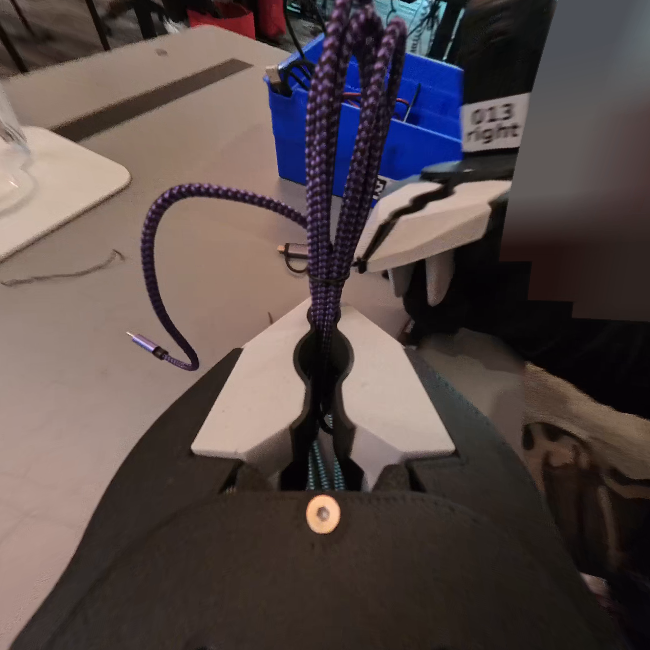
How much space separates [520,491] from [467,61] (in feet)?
0.728

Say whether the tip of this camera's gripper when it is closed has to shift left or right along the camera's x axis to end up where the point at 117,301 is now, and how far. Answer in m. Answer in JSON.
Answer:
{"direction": "left", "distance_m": 0.179}

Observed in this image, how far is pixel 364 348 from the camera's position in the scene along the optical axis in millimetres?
95

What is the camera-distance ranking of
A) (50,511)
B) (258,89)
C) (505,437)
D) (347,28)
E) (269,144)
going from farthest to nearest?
1. (258,89)
2. (269,144)
3. (505,437)
4. (50,511)
5. (347,28)

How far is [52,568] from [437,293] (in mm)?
260

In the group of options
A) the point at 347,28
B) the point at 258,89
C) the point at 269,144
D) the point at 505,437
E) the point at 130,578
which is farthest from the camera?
the point at 258,89

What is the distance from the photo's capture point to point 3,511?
0.158 metres

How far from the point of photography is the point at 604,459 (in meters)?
0.276

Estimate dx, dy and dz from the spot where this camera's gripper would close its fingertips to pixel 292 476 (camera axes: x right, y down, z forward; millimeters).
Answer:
(-23, 120, 36)

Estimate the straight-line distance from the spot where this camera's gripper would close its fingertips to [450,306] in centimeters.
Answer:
10.7

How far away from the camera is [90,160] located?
316mm

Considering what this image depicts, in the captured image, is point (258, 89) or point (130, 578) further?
point (258, 89)

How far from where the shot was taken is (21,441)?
6.92 inches

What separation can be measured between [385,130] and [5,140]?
1.415 feet

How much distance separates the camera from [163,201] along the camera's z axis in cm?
8.2

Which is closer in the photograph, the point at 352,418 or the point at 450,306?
the point at 352,418

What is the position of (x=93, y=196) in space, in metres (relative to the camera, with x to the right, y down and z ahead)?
(-0.245, -0.136, 0.289)

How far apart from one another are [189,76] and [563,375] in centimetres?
69.4

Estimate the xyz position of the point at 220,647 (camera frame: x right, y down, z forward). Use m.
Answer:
(-0.014, 0.043, 0.036)

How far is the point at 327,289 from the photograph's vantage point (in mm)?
101

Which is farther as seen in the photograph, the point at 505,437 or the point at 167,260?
the point at 167,260

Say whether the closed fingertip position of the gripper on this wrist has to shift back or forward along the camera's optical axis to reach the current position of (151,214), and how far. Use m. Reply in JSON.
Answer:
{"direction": "back", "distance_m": 0.067}

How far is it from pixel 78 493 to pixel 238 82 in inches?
24.27

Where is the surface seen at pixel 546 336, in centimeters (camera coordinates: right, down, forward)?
(19.7, 1.0, 24.2)

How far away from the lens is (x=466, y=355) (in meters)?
0.261

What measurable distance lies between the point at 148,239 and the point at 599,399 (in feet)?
1.306

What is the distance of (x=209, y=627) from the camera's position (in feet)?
0.124
